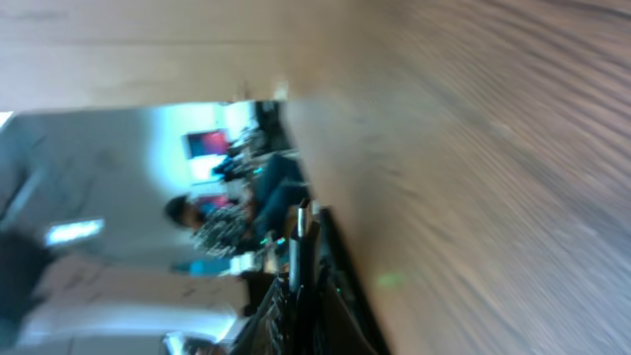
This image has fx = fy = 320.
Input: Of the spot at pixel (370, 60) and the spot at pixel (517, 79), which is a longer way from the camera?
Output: the spot at pixel (370, 60)
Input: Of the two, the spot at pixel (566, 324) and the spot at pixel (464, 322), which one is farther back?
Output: the spot at pixel (464, 322)
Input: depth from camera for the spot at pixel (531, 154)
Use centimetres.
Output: 16.4 centimeters
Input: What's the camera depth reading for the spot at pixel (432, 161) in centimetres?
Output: 24.7 centimeters
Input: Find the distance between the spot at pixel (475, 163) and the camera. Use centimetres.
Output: 20.4 centimeters
